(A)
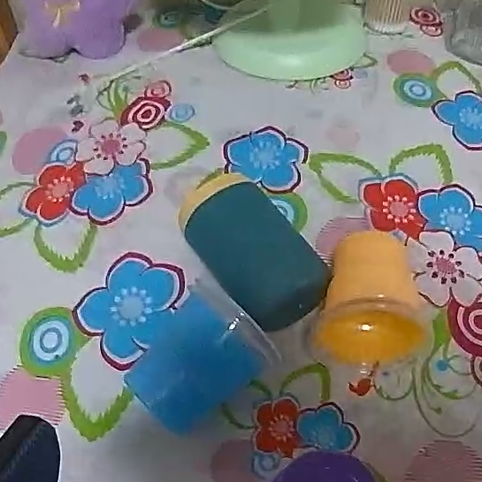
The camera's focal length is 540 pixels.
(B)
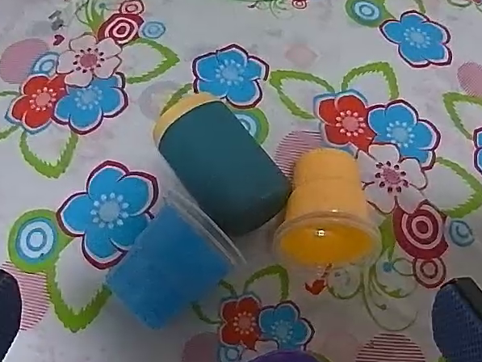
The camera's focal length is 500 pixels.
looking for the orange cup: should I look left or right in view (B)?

right

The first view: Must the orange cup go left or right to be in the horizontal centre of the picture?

left

